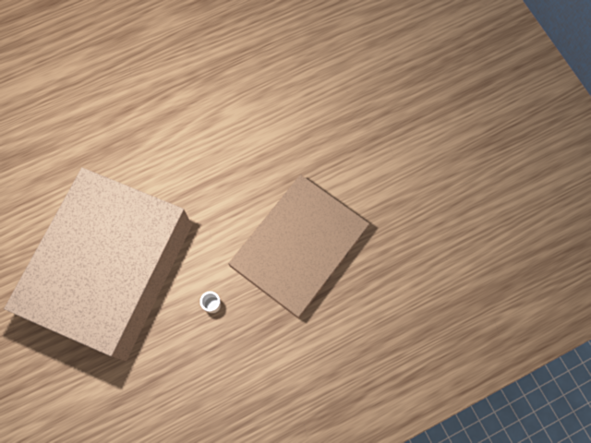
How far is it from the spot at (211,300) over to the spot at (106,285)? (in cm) 18 cm.
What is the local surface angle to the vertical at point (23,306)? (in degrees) 90°.
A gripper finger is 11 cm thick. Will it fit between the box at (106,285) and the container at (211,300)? No.
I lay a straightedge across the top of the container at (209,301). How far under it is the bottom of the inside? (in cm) 3 cm.
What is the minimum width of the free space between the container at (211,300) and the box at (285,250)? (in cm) 5 cm.
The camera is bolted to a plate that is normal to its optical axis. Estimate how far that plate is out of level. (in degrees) 17°.
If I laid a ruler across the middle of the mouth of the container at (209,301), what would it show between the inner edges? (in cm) 3 cm.
